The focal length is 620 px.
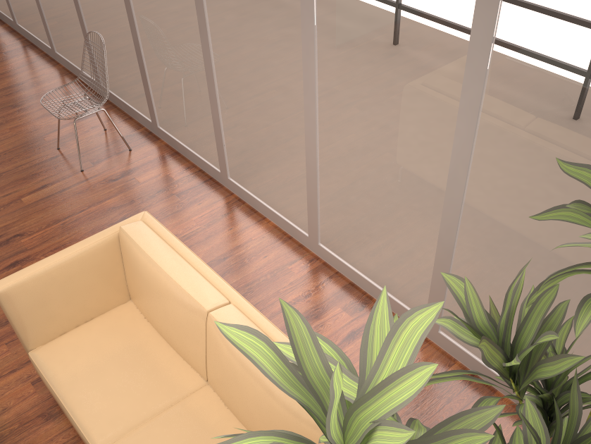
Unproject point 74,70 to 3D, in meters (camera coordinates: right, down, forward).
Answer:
(-2.20, -1.50, 6.37)

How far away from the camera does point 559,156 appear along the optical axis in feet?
7.85

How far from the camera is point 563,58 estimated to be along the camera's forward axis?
223cm

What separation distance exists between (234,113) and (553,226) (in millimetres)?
2335

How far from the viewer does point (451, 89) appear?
105 inches

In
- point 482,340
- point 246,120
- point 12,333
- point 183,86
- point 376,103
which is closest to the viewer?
point 482,340

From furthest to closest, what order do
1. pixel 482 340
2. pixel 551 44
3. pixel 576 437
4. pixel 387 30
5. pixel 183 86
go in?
pixel 183 86 > pixel 387 30 > pixel 551 44 > pixel 482 340 > pixel 576 437

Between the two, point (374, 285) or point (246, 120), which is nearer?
point (374, 285)

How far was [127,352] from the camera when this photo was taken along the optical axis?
3.05 meters

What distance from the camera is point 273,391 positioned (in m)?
2.38

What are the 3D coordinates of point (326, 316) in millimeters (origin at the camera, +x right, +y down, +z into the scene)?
(188, 575, 3742)

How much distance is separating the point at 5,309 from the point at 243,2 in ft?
6.79

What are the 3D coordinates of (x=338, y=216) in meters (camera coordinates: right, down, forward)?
(0.26, -0.03, 3.76)

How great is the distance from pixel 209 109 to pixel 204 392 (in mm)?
2261

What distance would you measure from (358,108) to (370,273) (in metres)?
1.04

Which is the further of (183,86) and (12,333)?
(183,86)

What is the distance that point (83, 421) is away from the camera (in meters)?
2.74

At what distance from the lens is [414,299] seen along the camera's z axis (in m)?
3.51

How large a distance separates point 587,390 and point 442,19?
1.74m

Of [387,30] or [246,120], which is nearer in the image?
[387,30]

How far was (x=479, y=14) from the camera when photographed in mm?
2417

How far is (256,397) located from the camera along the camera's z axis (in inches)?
97.6

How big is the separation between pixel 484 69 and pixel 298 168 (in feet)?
5.20
